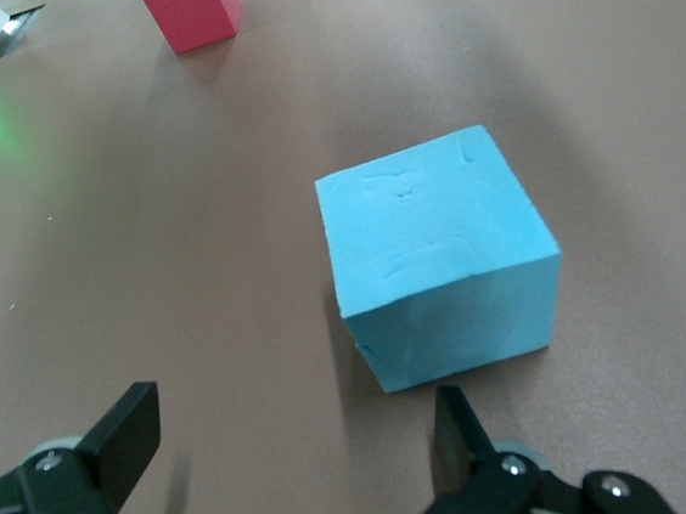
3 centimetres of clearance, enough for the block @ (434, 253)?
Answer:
No.
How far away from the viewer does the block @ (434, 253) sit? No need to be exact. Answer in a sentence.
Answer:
The distance between the lens and the block @ (434, 253) is 14 centimetres.
